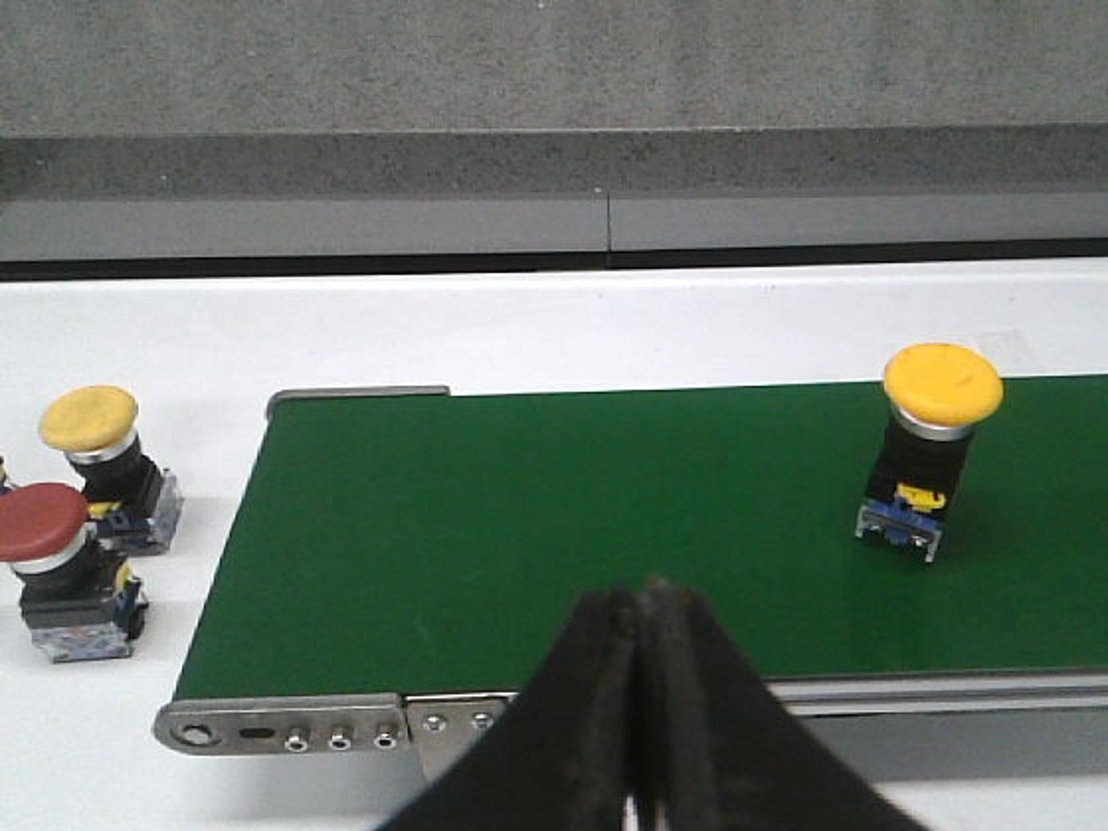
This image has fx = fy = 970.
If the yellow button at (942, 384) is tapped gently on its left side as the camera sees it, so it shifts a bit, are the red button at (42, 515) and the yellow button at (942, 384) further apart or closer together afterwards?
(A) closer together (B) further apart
B
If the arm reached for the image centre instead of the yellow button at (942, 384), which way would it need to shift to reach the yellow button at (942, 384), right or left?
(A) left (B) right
B
